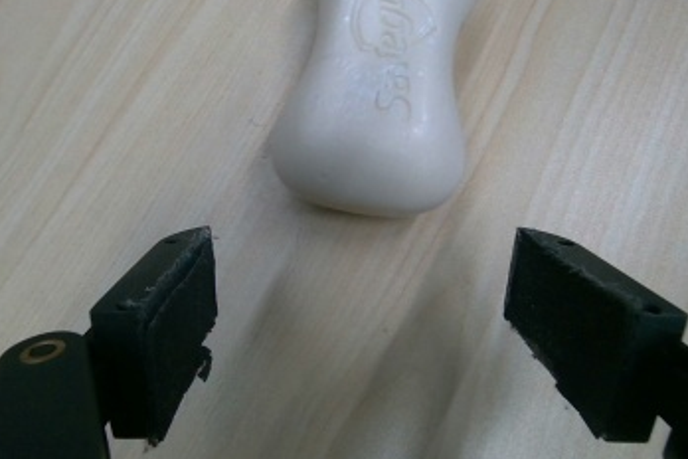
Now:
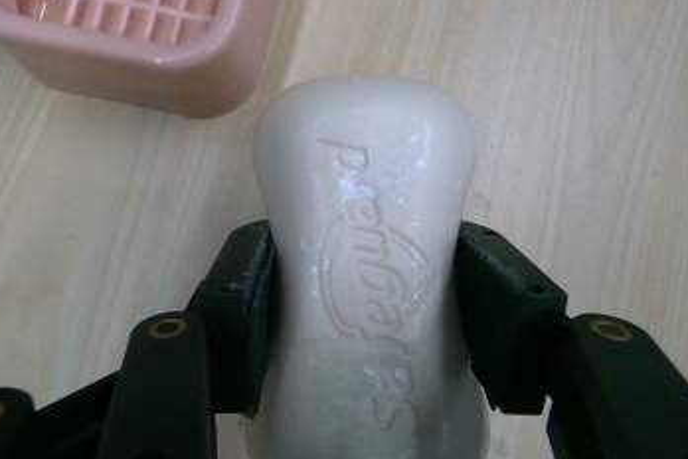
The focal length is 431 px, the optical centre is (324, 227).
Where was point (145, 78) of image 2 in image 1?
out of view
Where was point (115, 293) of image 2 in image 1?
out of view
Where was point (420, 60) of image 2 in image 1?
out of view
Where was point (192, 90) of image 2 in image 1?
out of view
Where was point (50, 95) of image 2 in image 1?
out of view
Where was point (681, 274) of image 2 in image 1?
out of view
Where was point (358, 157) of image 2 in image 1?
out of view
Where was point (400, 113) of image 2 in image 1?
out of view
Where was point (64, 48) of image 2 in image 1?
out of view
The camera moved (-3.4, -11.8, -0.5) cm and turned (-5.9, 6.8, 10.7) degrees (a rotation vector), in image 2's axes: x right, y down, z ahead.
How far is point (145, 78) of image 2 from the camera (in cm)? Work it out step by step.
Same point in image 1: out of view, so can't triangulate
Depth ≈ 13.0 cm
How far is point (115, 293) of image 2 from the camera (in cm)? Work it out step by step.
Same point in image 1: out of view, so can't triangulate
Depth ≈ 14.3 cm
